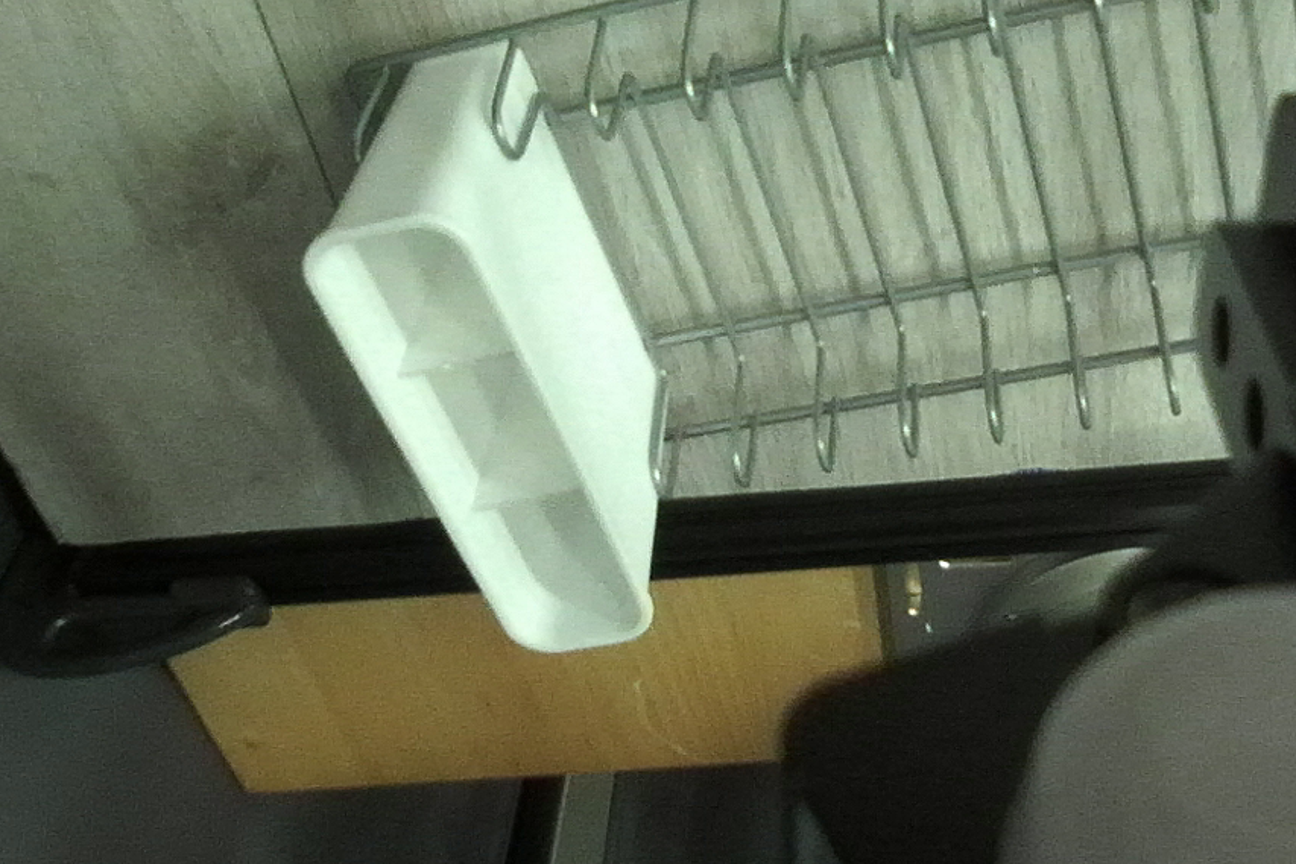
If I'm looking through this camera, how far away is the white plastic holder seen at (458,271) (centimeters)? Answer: 40.5 cm
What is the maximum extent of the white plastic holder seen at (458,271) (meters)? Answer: 0.167 m
